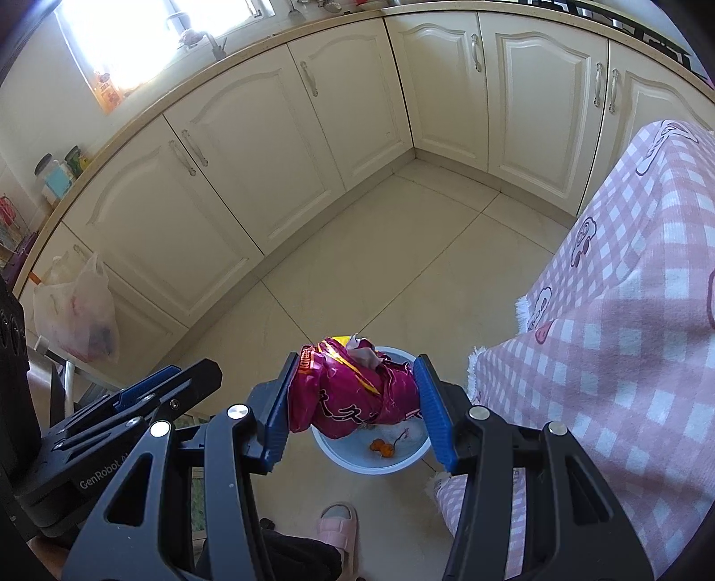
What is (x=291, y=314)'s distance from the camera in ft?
3.18

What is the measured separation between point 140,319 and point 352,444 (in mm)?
857

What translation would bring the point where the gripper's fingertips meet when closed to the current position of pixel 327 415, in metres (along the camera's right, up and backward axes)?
(-0.012, -0.011, 0.032)

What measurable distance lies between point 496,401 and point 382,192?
111.5 centimetres

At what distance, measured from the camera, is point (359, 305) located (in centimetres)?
91.5

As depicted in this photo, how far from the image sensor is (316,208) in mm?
1078

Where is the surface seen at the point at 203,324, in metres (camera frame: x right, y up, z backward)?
(-0.633, -0.140, -1.010)

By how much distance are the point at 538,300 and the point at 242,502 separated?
42.2 centimetres

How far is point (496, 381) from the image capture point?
24.8 cm

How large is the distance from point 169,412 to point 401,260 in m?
0.92

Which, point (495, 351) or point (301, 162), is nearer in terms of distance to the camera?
point (495, 351)

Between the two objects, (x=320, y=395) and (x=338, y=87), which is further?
(x=338, y=87)

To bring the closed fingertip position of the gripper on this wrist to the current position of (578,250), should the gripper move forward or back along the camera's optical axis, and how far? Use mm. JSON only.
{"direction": "forward", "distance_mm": 91}

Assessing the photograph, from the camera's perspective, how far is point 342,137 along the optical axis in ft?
3.12

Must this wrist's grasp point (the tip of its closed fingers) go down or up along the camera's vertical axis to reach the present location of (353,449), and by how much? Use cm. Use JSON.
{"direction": "down", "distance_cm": 34.5}

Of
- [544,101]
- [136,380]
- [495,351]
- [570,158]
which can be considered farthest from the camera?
[136,380]

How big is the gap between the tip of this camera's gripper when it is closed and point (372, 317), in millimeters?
753

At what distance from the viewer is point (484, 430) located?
0.06 metres

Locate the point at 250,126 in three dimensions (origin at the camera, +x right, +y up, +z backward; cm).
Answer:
(-33.0, 51.3, -70.4)

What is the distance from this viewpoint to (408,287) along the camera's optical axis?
2.963 feet

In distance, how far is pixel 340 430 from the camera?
0.325ft

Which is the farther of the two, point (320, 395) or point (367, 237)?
point (367, 237)

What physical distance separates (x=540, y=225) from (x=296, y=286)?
0.98 meters

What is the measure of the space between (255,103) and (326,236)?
612 millimetres

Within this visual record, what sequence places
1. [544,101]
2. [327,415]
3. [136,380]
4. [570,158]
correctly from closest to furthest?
[327,415], [544,101], [570,158], [136,380]

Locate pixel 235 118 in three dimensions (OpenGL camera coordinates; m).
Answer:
(-0.366, 0.522, -0.656)

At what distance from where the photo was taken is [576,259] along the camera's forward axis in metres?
0.22
